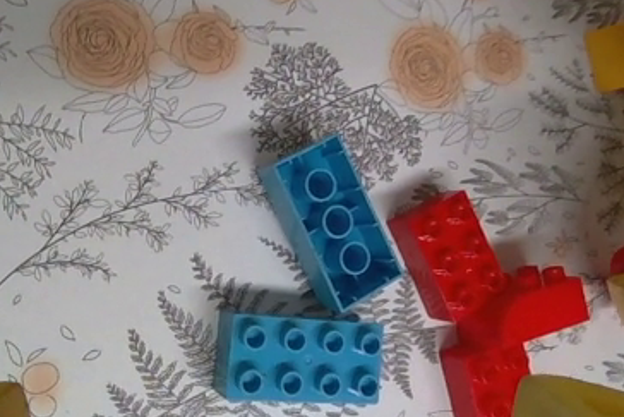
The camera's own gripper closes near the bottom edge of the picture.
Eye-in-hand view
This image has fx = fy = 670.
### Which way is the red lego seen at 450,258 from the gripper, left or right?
right

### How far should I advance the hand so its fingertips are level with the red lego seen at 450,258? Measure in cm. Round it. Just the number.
17

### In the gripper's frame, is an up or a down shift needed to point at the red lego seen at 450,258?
down

